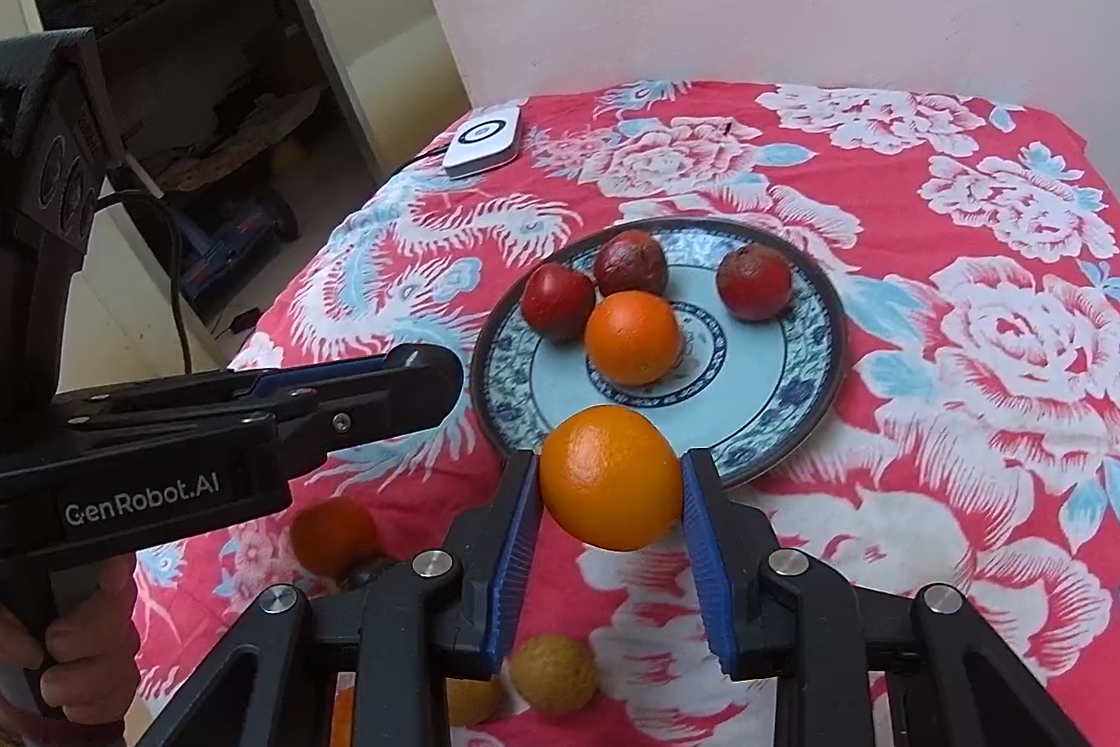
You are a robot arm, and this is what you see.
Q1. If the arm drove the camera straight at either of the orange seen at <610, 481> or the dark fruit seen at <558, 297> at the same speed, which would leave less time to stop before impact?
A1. the orange

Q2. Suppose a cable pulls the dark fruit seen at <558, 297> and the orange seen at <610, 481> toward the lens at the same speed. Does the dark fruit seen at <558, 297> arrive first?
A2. no

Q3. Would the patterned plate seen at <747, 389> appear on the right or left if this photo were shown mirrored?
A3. left

